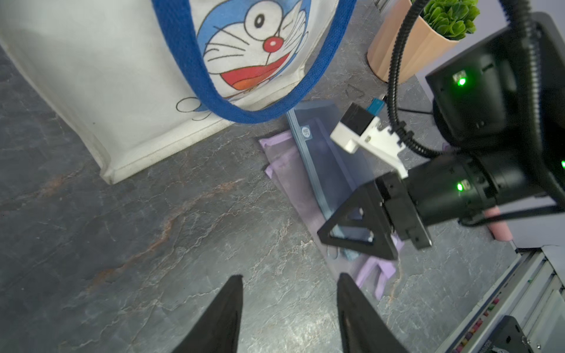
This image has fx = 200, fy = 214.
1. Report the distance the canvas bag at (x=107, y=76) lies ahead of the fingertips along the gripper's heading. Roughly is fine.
About 0.07 m, forward only.
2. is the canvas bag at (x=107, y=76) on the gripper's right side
no
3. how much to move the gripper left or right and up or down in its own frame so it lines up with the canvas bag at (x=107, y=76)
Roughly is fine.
Move the gripper 0.11 m to the left and 0.08 m up.
